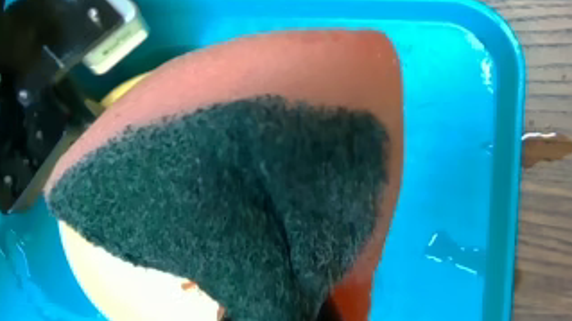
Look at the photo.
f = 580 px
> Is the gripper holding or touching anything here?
It's hard to tell, but the black part at the left is right up against the pale yellow round object and the sponge.
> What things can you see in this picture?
A two-sided sponge, a pale yellow round object, a tray, a wooden surface and part of a gripper
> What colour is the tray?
Bright blue
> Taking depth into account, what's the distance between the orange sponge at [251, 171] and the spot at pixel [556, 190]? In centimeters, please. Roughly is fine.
Approximately 30 cm.
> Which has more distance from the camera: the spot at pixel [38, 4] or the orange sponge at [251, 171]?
The spot at pixel [38, 4].
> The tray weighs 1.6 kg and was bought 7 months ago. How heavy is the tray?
1.6 kg
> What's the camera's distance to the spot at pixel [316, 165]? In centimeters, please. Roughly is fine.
Approximately 8 cm.
